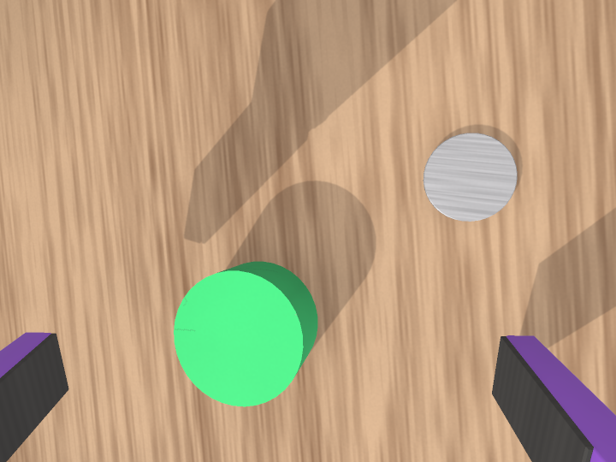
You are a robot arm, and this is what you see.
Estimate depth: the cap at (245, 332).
9.9cm

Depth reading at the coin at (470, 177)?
10.2cm

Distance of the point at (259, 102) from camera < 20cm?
yes

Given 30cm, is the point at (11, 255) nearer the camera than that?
yes

